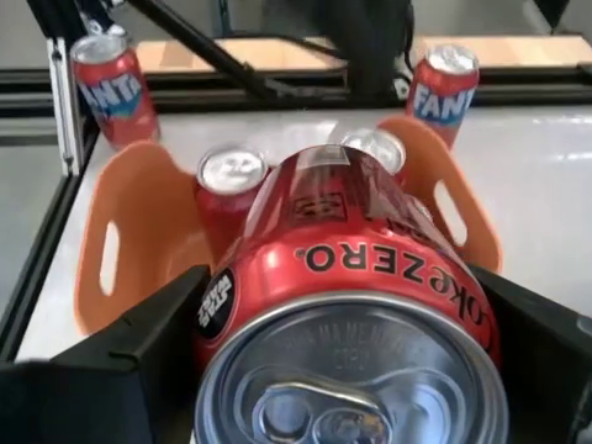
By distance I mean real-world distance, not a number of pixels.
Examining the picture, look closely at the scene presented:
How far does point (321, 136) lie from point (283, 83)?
0.422ft

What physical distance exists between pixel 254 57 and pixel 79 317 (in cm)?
52.1

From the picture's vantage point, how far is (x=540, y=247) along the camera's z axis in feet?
1.363

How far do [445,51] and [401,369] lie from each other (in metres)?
0.422

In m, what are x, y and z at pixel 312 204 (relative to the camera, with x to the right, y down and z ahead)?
(0.004, -0.004, 0.095)

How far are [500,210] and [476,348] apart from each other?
425 mm

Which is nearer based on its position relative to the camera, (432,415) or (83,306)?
(432,415)

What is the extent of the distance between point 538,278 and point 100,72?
0.498 m

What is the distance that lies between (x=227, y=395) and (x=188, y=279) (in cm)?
3.0

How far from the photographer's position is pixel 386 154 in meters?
0.321

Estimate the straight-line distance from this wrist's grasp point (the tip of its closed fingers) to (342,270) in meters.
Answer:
0.038

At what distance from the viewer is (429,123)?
436 millimetres

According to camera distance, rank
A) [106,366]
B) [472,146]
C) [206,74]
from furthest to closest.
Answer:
[206,74] → [472,146] → [106,366]

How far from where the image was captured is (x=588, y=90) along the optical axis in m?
0.568

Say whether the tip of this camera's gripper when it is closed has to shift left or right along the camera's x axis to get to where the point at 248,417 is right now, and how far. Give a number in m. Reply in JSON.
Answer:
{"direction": "left", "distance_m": 0.022}

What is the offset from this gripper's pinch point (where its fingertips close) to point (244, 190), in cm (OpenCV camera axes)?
(-5.2, -4.3, 19.6)

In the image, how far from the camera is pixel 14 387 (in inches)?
1.56

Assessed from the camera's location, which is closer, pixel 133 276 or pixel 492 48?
pixel 133 276

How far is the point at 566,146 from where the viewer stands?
1.679 feet

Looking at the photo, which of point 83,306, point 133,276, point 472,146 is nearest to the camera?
point 83,306

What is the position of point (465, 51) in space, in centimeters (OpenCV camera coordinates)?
(17.9, -18.0, 41.7)

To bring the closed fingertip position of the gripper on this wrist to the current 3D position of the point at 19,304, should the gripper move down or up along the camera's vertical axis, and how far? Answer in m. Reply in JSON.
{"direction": "down", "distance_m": 0.059}

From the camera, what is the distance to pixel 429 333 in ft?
0.238

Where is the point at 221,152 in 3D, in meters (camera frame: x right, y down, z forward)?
(-0.060, -0.056, 0.325)

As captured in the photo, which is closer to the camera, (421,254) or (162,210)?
(421,254)

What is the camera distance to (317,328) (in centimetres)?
7.3

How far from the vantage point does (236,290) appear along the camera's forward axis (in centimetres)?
7.8
